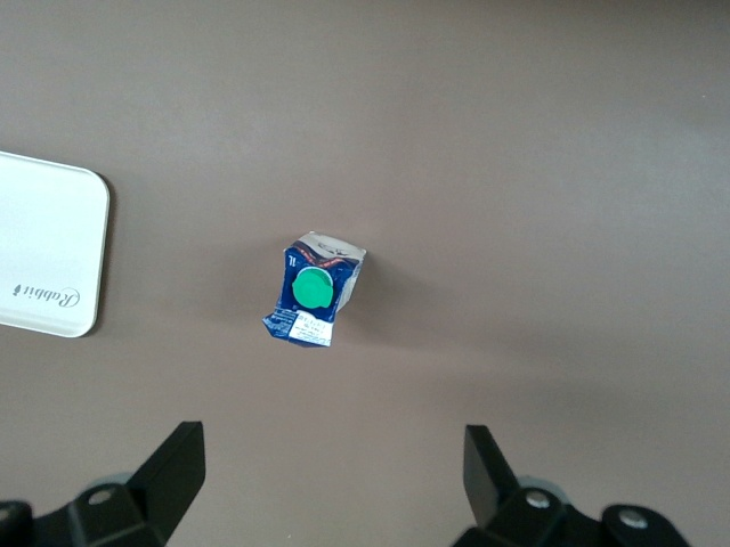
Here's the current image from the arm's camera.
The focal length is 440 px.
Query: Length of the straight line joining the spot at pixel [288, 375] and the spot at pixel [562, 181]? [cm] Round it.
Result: Just about 43 cm.
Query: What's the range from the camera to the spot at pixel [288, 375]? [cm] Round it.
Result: About 58 cm.
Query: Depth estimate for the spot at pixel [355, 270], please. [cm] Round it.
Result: About 41 cm from the camera.
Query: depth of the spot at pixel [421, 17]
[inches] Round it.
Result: About 20 in from the camera.
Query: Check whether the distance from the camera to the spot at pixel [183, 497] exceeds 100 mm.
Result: yep
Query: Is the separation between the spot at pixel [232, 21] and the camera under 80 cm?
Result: yep
